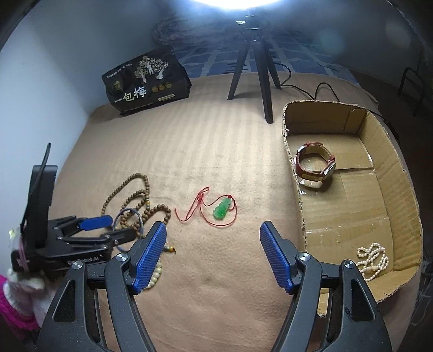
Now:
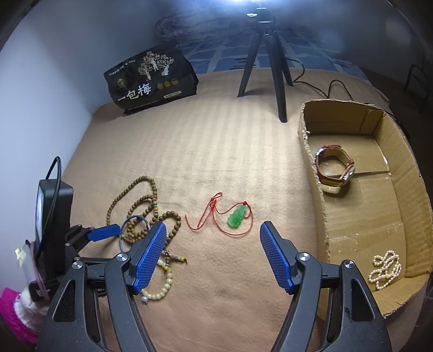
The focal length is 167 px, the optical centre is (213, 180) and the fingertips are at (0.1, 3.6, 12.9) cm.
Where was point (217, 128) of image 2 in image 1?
[207, 128]
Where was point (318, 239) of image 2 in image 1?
[299, 230]
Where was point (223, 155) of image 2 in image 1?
[211, 153]
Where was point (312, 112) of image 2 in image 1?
[294, 112]
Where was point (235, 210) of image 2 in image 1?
[220, 203]
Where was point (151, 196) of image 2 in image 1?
[144, 191]
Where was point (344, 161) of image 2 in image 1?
[326, 157]
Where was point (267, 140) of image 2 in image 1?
[252, 139]
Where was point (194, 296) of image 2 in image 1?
[182, 284]
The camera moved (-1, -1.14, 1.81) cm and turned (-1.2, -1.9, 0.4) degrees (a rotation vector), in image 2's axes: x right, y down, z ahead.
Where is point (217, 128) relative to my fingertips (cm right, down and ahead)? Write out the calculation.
In image 1: (207, 128)
Lens distortion: small
With the camera's turn undone = (207, 128) rotated by (1.2, 1.9, -0.4) degrees = (212, 124)
Parallax in x = 212 − 217 = -5 px, too small to triangulate
Estimated depth ≈ 28.7 cm
Right of the camera ≈ 0.8 cm
Down from the camera ≈ -9.2 cm
From the fingertips = (right, down, depth) − fingertips = (0.8, -9.2, 28.7) − (0.1, 3.6, 12.9) = (0.7, -12.8, 15.8) cm
If I closed now, would that point be between the fingertips? no
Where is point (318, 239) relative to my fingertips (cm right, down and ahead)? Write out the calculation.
In image 1: (299, 230)
Lens distortion: too large to triangulate
Estimated depth ≈ 15.2 cm
Right of the camera ≈ 11.8 cm
Down from the camera ≈ 6.7 cm
From the fingertips = (right, down, depth) − fingertips = (11.8, 6.7, 15.2) − (0.1, 3.6, 12.9) = (11.7, 3.1, 2.3) cm
If I closed now, would that point be between the fingertips? no
